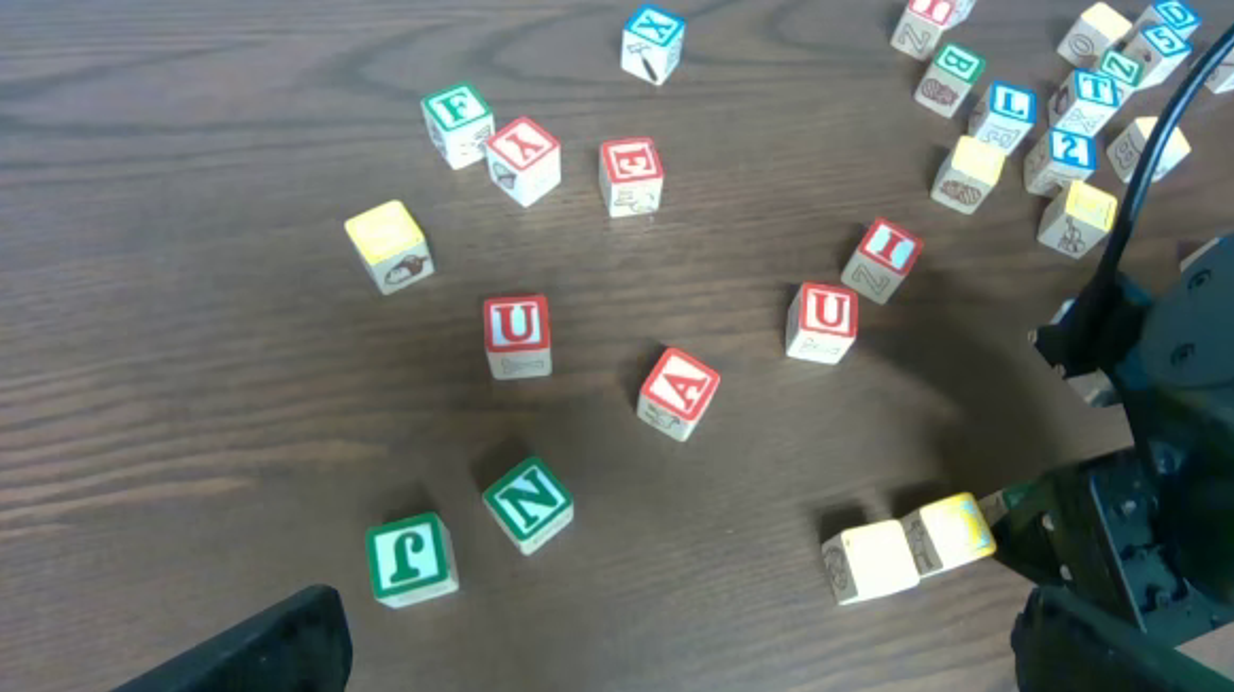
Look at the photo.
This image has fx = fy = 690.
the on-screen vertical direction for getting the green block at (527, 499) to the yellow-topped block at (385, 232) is up
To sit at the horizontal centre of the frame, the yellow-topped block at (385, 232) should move right.
